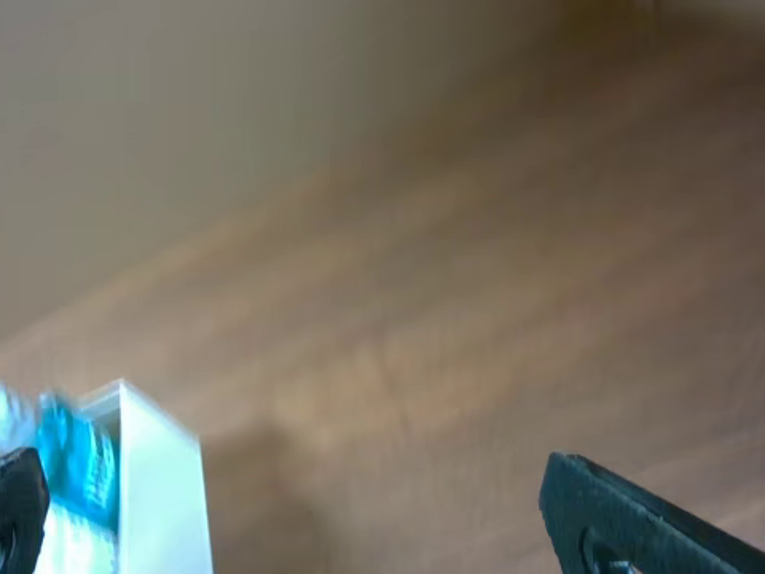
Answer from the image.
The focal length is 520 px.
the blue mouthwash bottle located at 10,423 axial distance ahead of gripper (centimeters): 16.1
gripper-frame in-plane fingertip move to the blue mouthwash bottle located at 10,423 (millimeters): left by 171, then down by 123
